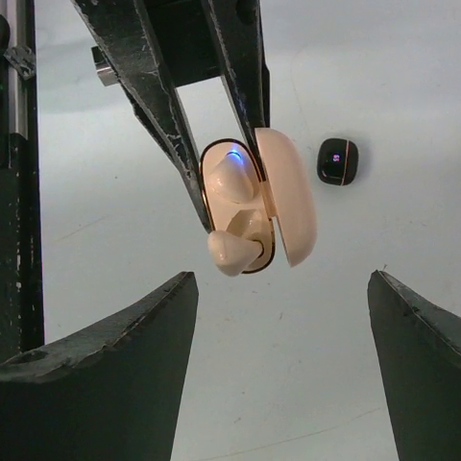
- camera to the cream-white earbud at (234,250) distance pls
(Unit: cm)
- ~15.0 cm
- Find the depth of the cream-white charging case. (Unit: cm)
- ~15.7 cm
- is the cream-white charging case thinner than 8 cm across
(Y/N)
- Y
